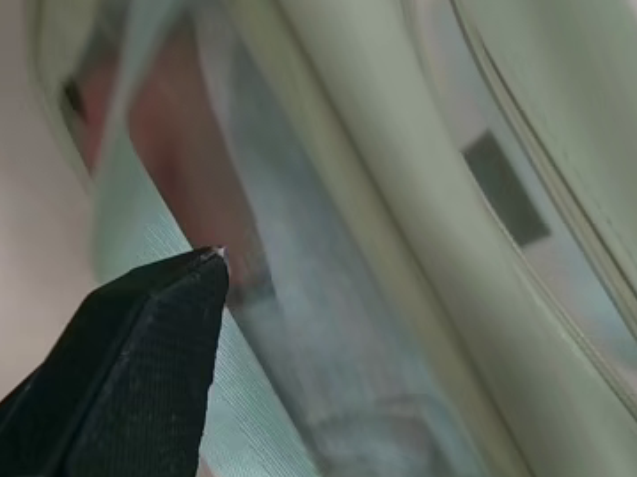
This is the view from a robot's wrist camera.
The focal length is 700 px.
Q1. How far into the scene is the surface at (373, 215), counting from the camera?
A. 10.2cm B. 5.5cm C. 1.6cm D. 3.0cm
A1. A

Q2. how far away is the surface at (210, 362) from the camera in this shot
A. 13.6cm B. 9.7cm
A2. B

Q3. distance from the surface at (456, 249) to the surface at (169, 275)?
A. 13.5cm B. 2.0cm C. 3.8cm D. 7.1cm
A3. C

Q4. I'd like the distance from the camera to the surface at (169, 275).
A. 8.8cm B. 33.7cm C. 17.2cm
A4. A

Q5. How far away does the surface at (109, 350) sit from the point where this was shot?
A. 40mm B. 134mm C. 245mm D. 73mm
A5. D

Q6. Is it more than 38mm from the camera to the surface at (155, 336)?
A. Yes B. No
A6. A

